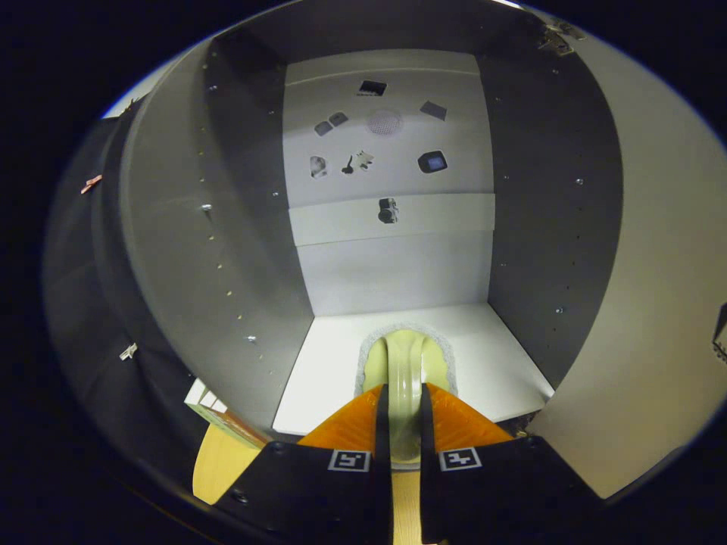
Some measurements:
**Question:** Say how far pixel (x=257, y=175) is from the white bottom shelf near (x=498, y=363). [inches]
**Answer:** 17.3

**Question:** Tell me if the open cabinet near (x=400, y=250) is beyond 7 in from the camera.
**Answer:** Yes

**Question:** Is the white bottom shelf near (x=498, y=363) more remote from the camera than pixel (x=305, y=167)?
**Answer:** No

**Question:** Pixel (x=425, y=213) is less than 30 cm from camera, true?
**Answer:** No

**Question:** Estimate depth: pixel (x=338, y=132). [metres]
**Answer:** 0.345

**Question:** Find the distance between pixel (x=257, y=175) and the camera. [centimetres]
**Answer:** 28.7

